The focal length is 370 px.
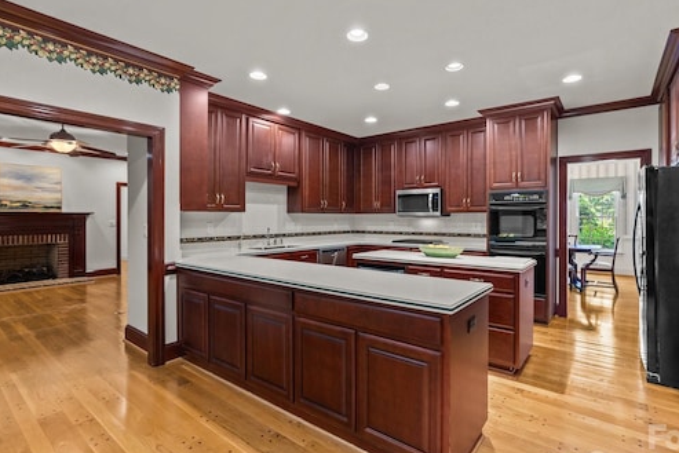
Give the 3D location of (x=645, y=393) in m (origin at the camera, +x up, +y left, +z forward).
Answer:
(-1.21, -2.22, 2.70)

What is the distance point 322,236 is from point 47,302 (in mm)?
4136

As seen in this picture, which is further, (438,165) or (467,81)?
(438,165)

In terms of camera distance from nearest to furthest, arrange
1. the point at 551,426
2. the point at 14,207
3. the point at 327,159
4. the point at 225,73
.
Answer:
the point at 551,426 → the point at 225,73 → the point at 327,159 → the point at 14,207

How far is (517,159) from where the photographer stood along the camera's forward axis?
4306 mm

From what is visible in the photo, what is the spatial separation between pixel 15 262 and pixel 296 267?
23.0ft

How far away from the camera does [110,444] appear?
86.8 inches

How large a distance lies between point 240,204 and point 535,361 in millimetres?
3309

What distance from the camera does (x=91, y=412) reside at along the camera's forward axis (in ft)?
8.36

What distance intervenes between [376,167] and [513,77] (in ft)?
9.21

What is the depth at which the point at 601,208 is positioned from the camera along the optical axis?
813cm

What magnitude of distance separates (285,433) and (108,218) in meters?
7.45

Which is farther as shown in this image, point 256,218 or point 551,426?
point 256,218

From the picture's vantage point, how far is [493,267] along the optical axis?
3015mm

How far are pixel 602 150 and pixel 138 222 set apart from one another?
518 centimetres

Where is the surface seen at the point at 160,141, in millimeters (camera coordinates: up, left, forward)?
(747, 1548, 3248)

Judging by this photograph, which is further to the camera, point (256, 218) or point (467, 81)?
point (256, 218)

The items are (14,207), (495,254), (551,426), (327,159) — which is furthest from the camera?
(14,207)

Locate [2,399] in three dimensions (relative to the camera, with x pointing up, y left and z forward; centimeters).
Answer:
(-120, 235, 272)

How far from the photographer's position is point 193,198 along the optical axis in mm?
3558

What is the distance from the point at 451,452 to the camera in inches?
69.7

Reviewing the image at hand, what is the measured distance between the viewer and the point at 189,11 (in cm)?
236

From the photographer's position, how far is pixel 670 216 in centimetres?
268
